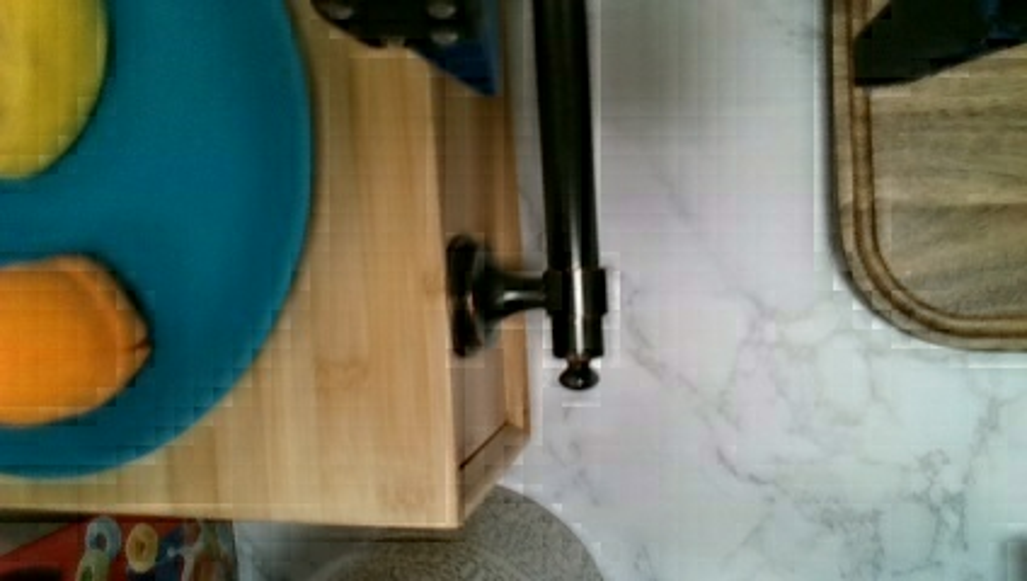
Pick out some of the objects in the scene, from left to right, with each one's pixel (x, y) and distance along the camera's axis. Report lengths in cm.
yellow toy fruit: [52, 52]; 25.6 cm
orange toy food: [71, 337]; 25.3 cm
blue plate: [190, 177]; 27.4 cm
wooden cutting board: [357, 407]; 27.1 cm
wooden cutting board: [931, 175]; 32.8 cm

